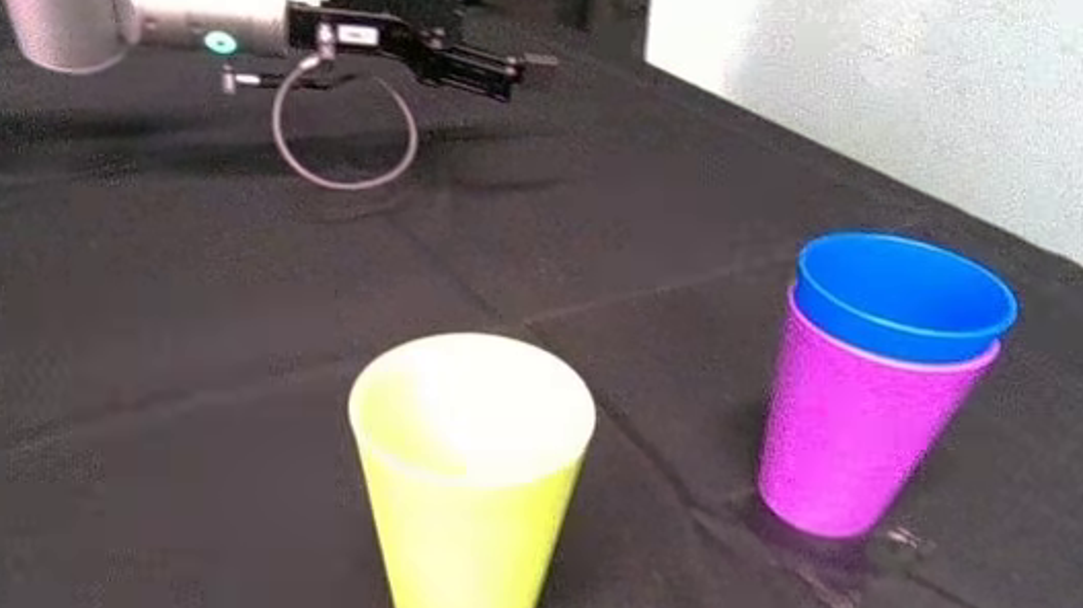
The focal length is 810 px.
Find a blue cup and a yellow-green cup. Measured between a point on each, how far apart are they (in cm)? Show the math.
Blue cup: at (892, 296), depth ≈ 28.2 cm
Yellow-green cup: at (473, 424), depth ≈ 24.2 cm
Offset across the image ≈ 15.3 cm
Depth offset = 28.2 - 24.2 = 4.0 cm
Straight-line distance = √(offset across the image² + depth offset²) = √(15.3² + 4.0²) = 15.8 cm
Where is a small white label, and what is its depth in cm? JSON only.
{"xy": [350, 33], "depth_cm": 44.2}
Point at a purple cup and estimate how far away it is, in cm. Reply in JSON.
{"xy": [857, 415], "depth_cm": 25.0}
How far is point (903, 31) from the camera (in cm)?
82.4
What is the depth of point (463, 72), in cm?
44.3
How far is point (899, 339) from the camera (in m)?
0.230
